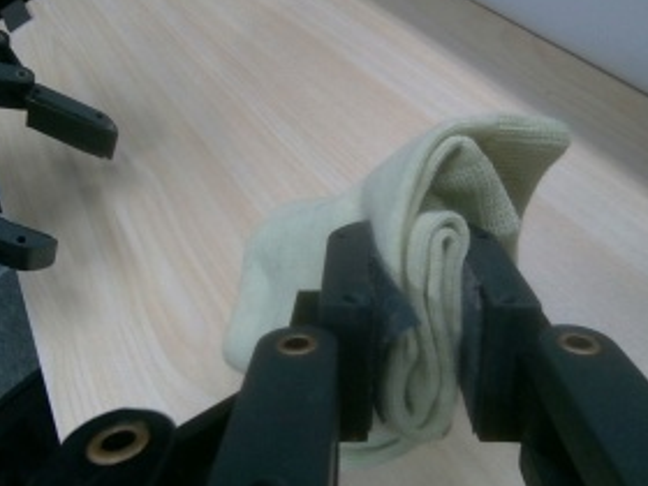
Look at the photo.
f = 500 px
Prompt: Please report the distance between the lens and the spot at pixel (524,362).
a. 31 cm
b. 7 cm
c. 64 cm
d. 15 cm
Response: b. 7 cm

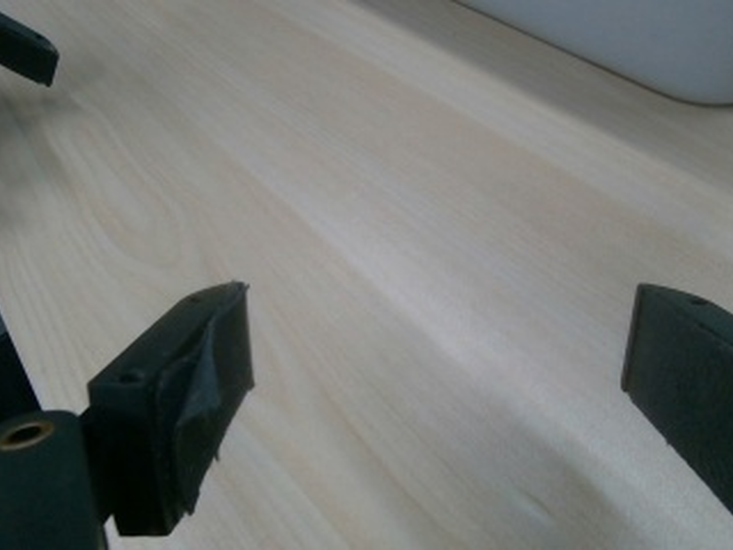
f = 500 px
Prompt: Please report the distance between the lens and the spot at pixel (330,248).
a. 10 cm
b. 19 cm
Response: b. 19 cm

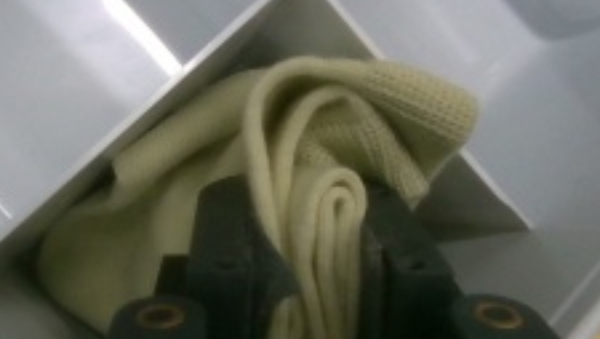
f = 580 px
Prompt: Please report the distance between the lens and the spot at pixel (150,150).
a. 6 cm
b. 14 cm
c. 9 cm
Response: c. 9 cm

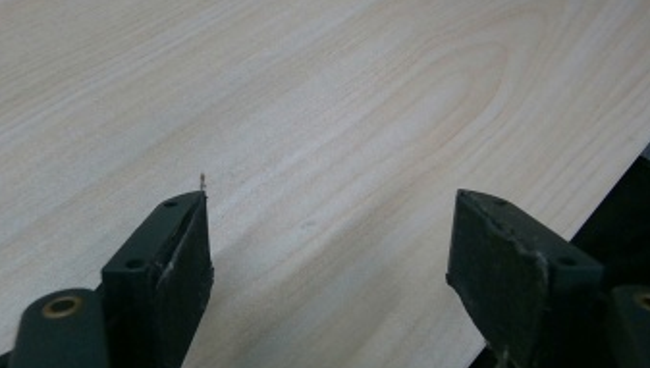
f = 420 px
Prompt: Please report the distance between the lens and the spot at pixel (352,212).
a. 6 cm
b. 13 cm
Response: b. 13 cm

